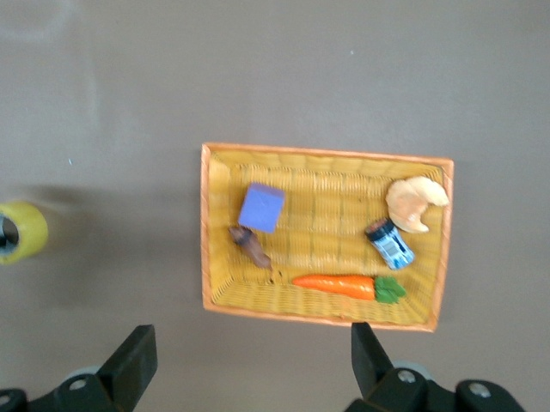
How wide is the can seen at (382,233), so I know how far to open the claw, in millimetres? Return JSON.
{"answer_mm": 42}
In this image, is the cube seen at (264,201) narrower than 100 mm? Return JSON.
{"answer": true}
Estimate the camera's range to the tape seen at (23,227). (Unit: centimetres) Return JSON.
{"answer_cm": 59.3}
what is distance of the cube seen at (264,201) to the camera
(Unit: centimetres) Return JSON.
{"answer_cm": 52.8}
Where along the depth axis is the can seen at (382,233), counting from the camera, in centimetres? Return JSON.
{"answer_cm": 54.1}
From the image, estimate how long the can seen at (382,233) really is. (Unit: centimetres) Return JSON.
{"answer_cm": 8.6}
